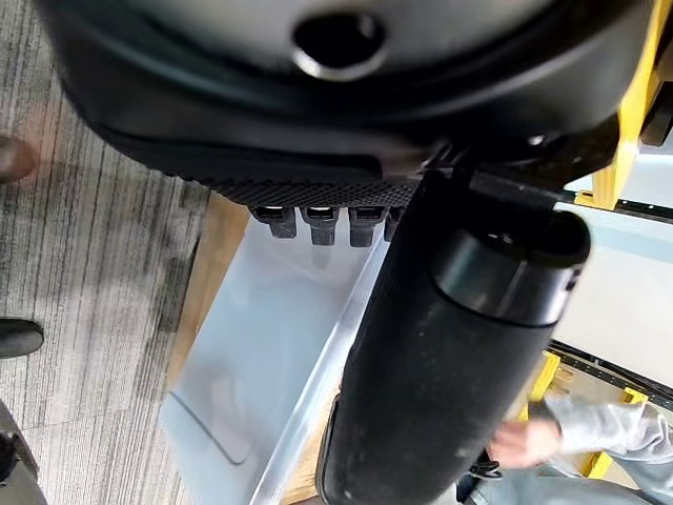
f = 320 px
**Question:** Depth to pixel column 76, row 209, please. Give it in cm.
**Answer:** approx. 52.6 cm

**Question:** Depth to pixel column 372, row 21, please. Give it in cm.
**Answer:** approx. 3.8 cm

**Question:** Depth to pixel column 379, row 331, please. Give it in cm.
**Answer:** approx. 6.4 cm

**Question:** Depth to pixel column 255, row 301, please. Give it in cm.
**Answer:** approx. 45.9 cm

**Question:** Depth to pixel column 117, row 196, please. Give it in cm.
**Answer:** approx. 55.8 cm

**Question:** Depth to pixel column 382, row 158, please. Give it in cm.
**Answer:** approx. 5.6 cm

